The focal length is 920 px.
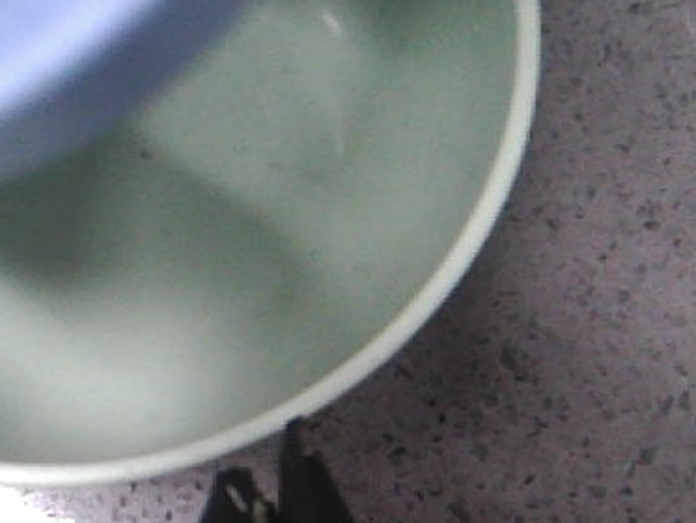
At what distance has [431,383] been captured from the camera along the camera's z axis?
0.179 m

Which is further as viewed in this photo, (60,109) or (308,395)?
(308,395)

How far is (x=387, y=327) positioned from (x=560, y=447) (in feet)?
0.221

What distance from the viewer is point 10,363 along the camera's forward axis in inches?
6.44

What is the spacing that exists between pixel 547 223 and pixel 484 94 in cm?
5.6

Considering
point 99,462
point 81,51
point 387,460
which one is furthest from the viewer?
point 387,460

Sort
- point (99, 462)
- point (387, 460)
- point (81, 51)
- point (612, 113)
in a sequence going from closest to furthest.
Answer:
point (81, 51) < point (99, 462) < point (387, 460) < point (612, 113)

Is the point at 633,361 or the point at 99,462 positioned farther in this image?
the point at 633,361

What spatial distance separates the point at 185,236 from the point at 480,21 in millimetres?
74

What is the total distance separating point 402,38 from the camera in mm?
177

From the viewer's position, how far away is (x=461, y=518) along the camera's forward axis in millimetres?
172

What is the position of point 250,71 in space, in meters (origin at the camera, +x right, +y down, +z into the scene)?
(-0.021, -0.040, 0.195)

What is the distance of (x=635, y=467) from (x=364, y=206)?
0.071m

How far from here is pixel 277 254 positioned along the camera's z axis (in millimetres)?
184

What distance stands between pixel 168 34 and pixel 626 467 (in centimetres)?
12.5

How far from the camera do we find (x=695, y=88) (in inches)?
7.85

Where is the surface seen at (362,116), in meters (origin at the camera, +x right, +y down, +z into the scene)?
(0.003, -0.030, 0.192)

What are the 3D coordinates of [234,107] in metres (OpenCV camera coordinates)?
(-0.024, -0.032, 0.193)

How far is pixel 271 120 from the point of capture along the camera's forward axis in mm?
192

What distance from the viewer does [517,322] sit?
0.183m

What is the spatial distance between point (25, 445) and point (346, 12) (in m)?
0.114

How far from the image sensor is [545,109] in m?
0.197

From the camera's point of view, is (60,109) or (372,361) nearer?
(60,109)
